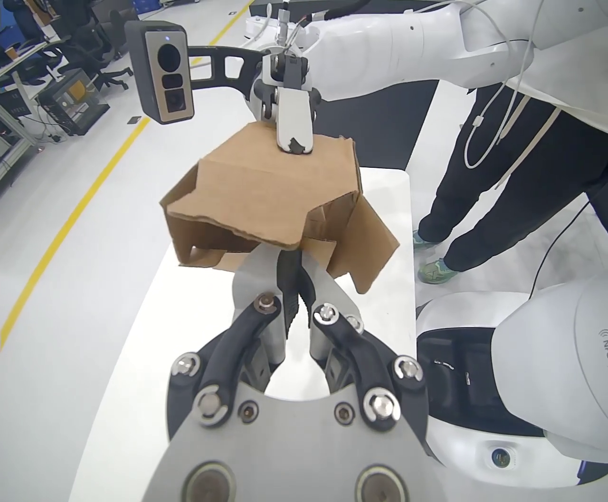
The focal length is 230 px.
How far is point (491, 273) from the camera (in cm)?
114.8
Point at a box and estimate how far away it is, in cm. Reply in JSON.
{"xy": [250, 194], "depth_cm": 10.4}
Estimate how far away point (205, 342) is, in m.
0.47
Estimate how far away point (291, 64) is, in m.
0.15
